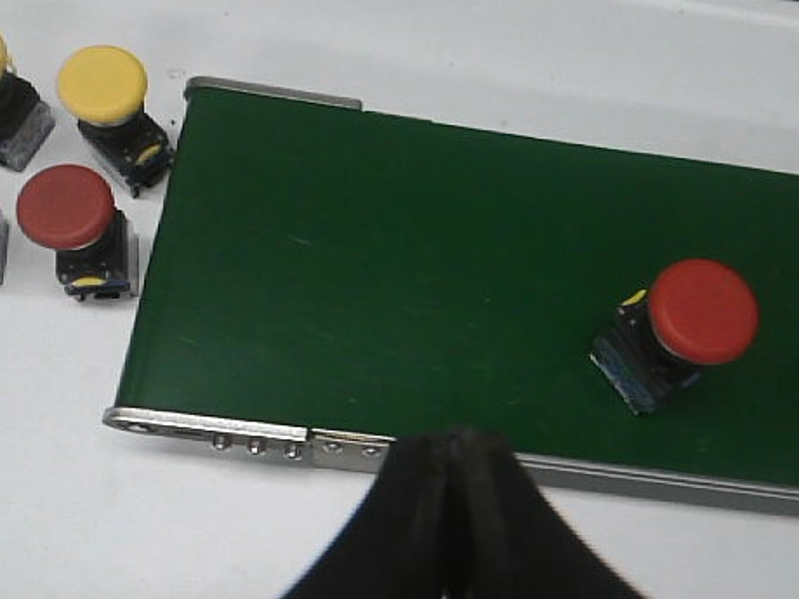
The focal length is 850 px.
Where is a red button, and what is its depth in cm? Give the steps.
Position in the image: (702, 304)
Opposite edges: (650, 311), (758, 311)
Size in pixels = 758 - 650 = 108 px
Physical size ≈ 3.8 cm
Depth = focal length * physical size / size in pixels = 850 * 3.8 / 108 = 29.9 cm
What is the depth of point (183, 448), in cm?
39.7
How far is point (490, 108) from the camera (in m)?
0.480
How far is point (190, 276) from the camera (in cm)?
35.5
